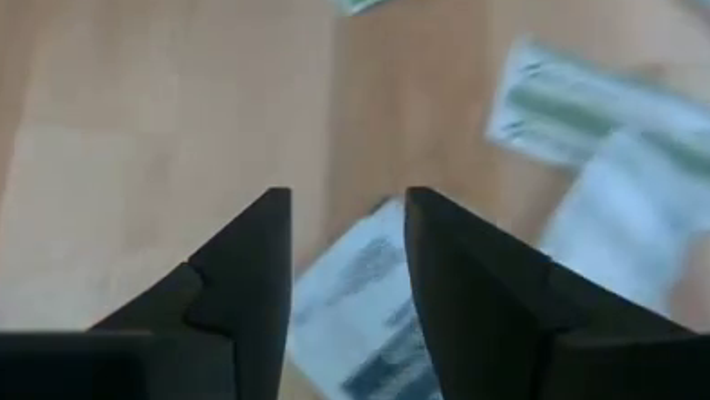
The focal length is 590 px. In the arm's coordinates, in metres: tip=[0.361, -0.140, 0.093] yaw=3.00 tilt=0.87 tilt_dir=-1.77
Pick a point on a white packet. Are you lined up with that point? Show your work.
White packet: at (355, 328)
Going straight down, the gripper lands at: (327, 280)
Offset right in the image ≈ 0.007 m
Offset up in the image ≈ -0.011 m
Image right, in the arm's axes = (cos(yaw), sin(yaw)) = (cos(3.00), sin(3.00)) = (-0.990, 0.141)
Image up, in the arm's axes = (-sin(yaw), cos(yaw)) = (-0.141, -0.990)
Move = offset right × image right + offset up × image up = 0.007 × (-0.990, 0.141) + (-0.011) × (-0.141, -0.990) = (-0.005, 0.012) m
Target = tip + move = (0.361, -0.140) + (-0.005, 0.012) = (0.356, -0.128) m
Distance to move = √((-0.005)² + 0.012²) = 0.013 m
Lined up (within 0.02 m)? 0.013 < 0.02, so yes
